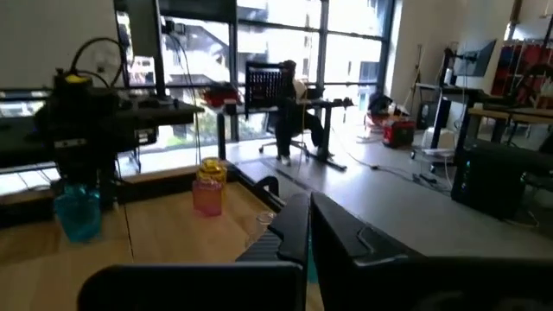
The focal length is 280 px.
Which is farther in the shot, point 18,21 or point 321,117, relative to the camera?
point 321,117

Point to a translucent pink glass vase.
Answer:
(207, 198)

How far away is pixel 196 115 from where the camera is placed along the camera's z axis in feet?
3.79

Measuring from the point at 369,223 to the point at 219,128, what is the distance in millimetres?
1647

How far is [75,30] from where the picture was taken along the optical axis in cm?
248.7

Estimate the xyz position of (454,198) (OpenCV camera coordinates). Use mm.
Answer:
(1688, 409, 2732)

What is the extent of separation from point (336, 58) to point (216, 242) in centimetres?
473.7

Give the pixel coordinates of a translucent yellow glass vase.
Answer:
(210,168)

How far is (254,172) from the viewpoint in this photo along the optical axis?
333.0 cm

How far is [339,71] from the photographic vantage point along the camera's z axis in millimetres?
4875

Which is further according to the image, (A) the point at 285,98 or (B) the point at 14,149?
(A) the point at 285,98

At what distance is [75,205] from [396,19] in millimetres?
5559

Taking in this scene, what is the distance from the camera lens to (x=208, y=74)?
3.55 m

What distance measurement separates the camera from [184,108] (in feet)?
3.66

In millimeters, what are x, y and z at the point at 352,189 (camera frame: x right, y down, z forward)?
(726, 339, 2871)

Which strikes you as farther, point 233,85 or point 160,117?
point 233,85

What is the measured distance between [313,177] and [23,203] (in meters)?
2.73

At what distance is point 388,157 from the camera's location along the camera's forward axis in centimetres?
391.5

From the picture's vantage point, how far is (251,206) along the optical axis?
67.3 cm
